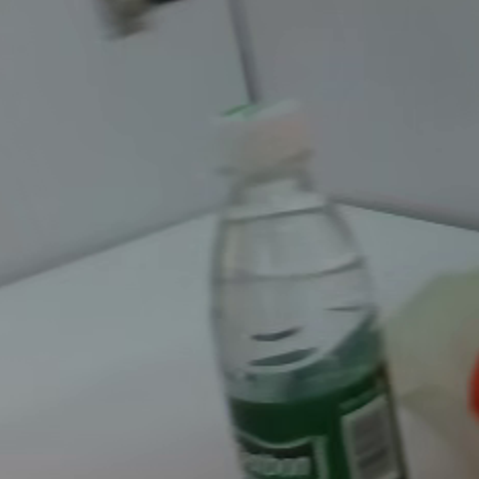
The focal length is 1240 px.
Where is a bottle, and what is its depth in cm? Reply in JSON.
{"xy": [297, 334], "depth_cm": 41.9}
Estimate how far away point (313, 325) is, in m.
0.42
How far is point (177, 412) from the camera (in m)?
0.65
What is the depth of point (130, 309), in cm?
83.0
